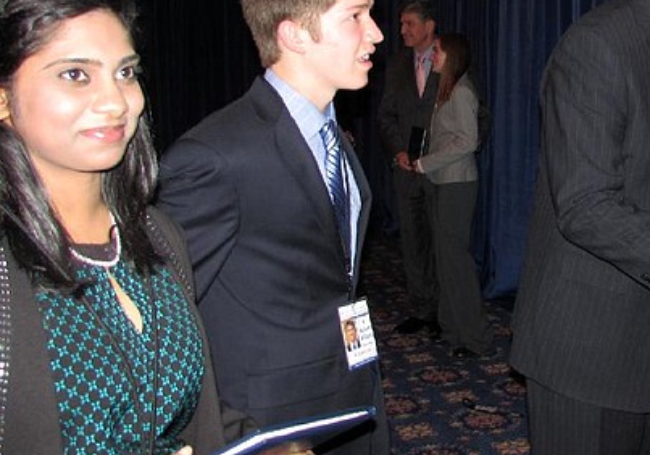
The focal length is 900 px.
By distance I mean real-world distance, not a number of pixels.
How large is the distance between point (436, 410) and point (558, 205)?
255 centimetres

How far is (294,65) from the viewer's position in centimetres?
181

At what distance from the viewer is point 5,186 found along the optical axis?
1216 mm

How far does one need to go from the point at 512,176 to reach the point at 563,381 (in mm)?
4301

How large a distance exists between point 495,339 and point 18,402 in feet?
15.0

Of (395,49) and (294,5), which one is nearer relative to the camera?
(294,5)

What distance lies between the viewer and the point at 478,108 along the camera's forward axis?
5.00 metres

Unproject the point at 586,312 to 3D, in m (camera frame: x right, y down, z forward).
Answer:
(0.60, 0.20, 2.04)

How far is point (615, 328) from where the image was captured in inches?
79.6

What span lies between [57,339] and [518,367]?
51.2 inches

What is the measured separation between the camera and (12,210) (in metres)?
1.20

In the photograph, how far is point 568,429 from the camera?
2.10 m

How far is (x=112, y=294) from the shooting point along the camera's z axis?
127 centimetres

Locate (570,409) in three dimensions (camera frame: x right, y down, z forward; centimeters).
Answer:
(58, 43, 209)

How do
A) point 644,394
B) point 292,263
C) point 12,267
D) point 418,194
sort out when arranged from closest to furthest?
point 12,267, point 292,263, point 644,394, point 418,194

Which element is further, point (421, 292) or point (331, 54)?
point (421, 292)

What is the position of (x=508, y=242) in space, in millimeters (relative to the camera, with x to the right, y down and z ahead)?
(1308, 109, 6323)

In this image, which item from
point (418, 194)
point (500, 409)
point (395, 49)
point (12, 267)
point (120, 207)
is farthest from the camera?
point (395, 49)

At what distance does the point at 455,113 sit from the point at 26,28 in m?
3.89

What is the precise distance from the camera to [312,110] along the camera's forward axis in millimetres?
1802

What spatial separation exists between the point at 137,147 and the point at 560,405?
47.5 inches

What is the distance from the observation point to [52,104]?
1211mm
